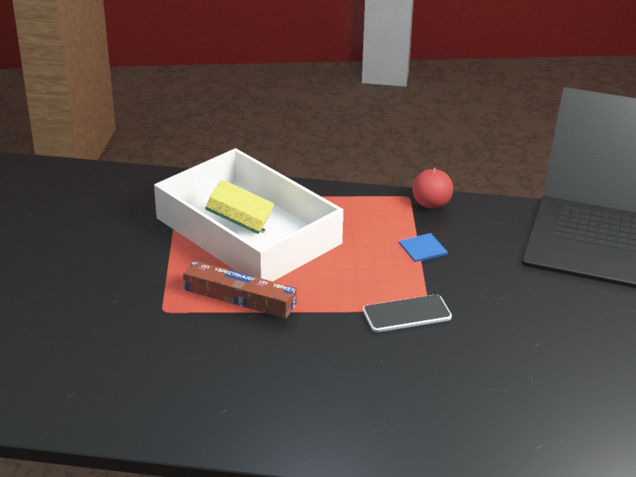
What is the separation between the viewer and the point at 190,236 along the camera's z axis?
2.11 meters

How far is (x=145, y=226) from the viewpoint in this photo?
2.16m

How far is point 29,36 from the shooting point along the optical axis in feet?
11.44

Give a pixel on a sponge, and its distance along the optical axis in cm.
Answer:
(239,206), 211.2 cm

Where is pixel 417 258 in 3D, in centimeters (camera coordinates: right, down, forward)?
(18.1, 3.7, 207.1)

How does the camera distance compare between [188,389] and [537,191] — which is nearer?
[188,389]

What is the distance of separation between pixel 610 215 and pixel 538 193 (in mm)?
1638

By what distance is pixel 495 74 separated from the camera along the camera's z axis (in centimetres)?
454.1

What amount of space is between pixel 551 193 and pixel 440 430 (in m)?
0.70

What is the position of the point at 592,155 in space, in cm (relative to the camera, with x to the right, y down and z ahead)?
(53.3, -16.1, 221.7)

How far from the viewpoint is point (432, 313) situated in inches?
76.17

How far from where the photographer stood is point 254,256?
6.494ft

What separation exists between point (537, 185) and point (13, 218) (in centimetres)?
213.9

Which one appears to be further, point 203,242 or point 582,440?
point 203,242

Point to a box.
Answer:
(240, 288)

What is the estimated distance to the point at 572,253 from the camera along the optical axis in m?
2.08

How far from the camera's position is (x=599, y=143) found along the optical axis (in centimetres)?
221.3

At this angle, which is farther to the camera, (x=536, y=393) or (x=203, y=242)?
(x=203, y=242)

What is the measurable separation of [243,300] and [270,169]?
0.34 m
